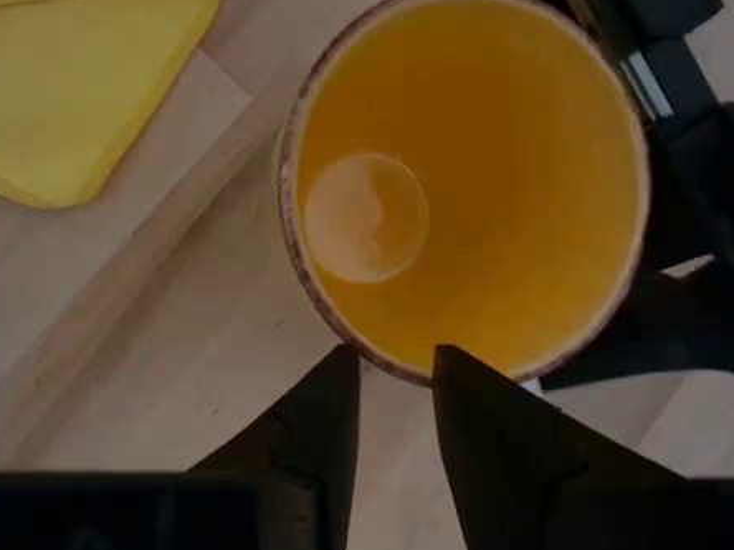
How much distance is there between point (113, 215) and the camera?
7.28 inches

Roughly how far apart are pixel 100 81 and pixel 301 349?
4.57 inches

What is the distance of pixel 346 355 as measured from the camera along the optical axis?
0.322 ft

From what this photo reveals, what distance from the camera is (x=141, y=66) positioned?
0.18 metres

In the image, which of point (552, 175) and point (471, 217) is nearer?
point (552, 175)

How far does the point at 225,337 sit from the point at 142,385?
34mm

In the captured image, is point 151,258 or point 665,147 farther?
point 151,258

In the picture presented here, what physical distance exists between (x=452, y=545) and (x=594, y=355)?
4.74 inches

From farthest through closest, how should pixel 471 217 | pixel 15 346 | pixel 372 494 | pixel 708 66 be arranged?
pixel 708 66 → pixel 372 494 → pixel 15 346 → pixel 471 217

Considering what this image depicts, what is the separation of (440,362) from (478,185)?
0.07 metres

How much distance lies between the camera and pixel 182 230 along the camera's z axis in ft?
0.63

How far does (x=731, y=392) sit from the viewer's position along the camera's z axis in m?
0.27

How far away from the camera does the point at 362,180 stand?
17.1 centimetres

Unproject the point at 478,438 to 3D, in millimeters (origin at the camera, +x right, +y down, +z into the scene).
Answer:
(16, 24, 79)

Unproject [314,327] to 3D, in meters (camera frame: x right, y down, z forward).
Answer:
(-0.020, 0.021, 0.207)

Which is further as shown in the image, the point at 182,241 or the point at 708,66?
the point at 708,66

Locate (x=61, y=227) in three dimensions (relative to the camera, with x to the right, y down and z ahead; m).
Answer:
(-0.105, -0.016, 0.180)

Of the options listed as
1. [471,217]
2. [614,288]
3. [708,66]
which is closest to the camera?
[614,288]

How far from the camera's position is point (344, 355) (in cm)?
9.8

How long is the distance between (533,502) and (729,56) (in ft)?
0.92

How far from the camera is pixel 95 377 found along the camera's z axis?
185 mm

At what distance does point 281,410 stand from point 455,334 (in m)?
0.07

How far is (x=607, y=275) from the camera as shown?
0.12 meters
